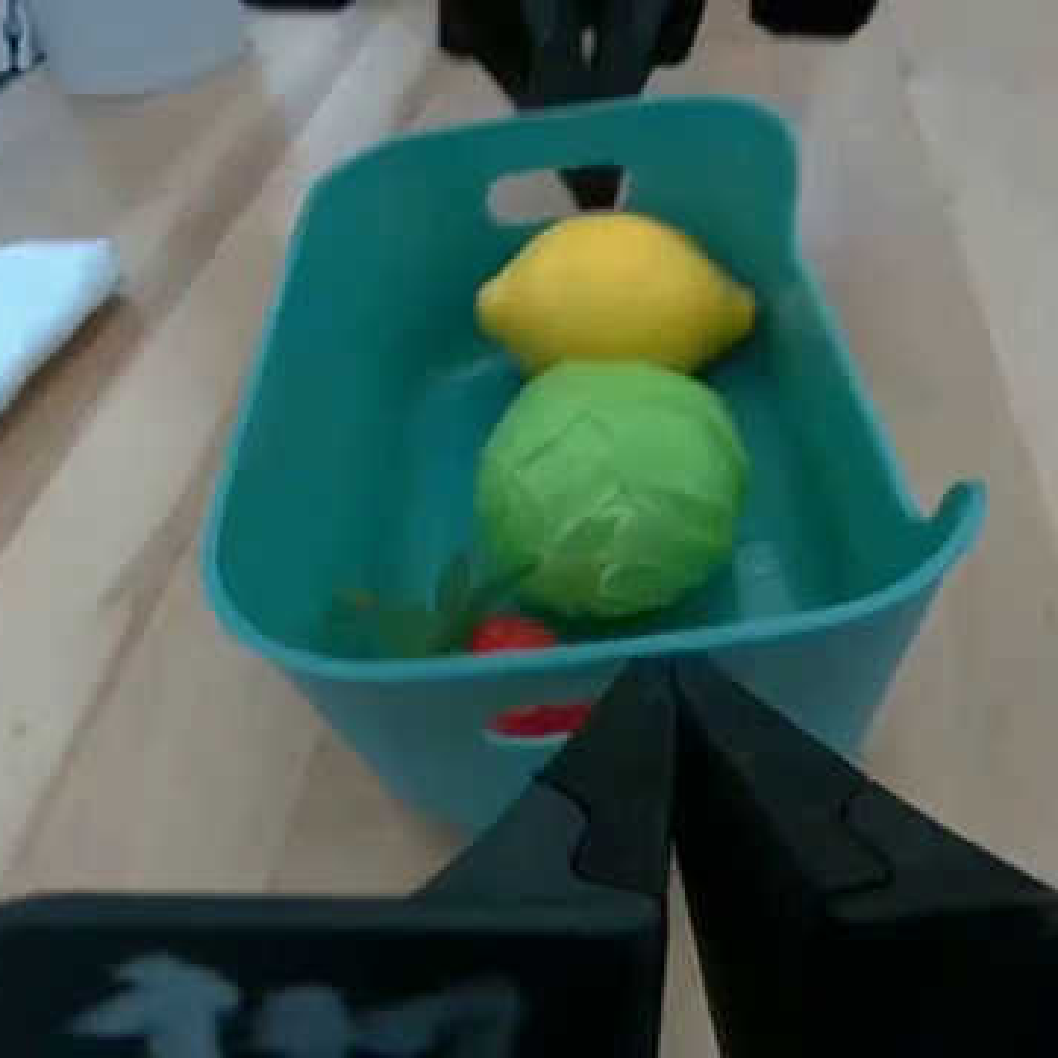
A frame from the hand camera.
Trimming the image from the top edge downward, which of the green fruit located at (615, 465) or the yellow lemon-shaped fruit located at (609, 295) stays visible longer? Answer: the green fruit
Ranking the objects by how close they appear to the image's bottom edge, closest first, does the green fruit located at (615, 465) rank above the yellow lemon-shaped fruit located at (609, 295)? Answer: yes
